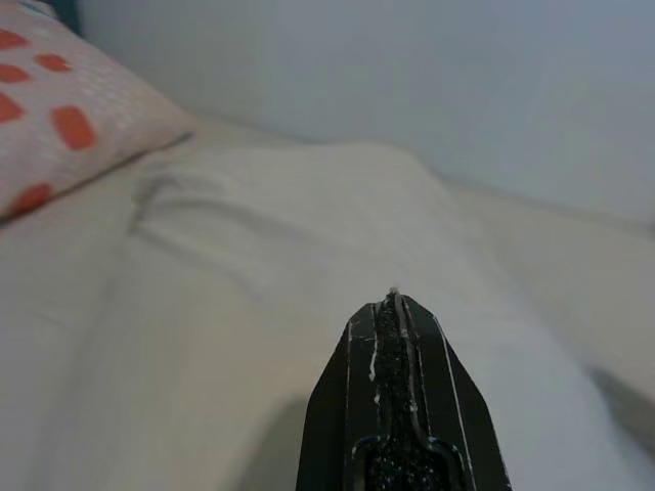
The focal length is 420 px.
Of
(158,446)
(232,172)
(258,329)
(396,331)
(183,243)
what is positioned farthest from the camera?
(232,172)

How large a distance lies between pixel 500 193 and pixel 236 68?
59.1 cm

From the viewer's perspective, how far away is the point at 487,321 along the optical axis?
0.222 metres

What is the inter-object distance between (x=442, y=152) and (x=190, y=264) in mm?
690

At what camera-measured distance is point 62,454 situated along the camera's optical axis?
0.565ft

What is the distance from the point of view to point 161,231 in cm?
29.8

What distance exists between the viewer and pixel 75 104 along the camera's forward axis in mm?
564

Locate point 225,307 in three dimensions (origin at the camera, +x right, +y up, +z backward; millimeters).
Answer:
(-54, -31, -217)

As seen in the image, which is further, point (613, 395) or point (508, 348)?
point (613, 395)

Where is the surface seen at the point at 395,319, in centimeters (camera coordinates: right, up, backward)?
(1.4, -1.5, -8.9)

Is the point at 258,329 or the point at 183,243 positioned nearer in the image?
the point at 258,329

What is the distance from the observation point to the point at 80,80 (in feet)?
1.955

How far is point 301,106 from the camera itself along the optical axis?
0.852 m

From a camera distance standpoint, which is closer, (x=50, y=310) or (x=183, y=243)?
(x=183, y=243)

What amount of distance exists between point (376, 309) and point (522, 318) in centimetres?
16.7

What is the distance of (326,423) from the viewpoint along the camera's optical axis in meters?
0.069

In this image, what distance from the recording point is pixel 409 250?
0.888 feet

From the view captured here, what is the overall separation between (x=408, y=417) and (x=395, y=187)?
312 millimetres

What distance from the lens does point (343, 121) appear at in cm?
85.0

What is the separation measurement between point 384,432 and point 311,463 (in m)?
0.012

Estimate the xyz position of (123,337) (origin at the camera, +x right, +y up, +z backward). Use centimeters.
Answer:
(-10.8, -4.7, -21.9)

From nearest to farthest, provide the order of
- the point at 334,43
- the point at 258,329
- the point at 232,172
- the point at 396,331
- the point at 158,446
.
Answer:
1. the point at 396,331
2. the point at 158,446
3. the point at 258,329
4. the point at 232,172
5. the point at 334,43

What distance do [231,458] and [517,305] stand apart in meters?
0.173
